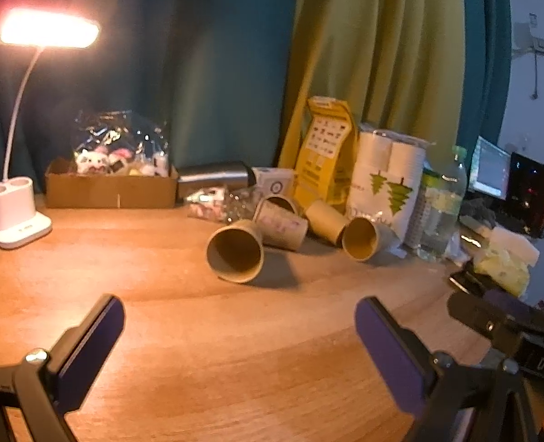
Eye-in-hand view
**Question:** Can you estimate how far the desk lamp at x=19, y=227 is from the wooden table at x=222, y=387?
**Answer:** Roughly 36.3 cm.

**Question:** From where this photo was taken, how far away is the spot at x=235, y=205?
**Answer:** I'd estimate 48.4 cm.

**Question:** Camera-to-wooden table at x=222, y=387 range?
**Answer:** Maybe 20.0 cm.

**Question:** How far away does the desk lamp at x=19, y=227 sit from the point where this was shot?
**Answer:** The desk lamp at x=19, y=227 sits about 28.4 cm away.

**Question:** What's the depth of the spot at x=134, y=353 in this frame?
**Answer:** The spot at x=134, y=353 sits about 20.5 cm away.

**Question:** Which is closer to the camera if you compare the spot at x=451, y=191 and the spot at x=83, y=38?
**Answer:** Looks like the spot at x=83, y=38.

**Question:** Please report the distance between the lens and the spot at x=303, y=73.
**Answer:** The depth is 58.7 cm.

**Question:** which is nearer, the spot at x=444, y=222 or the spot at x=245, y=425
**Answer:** I'd say the spot at x=245, y=425.

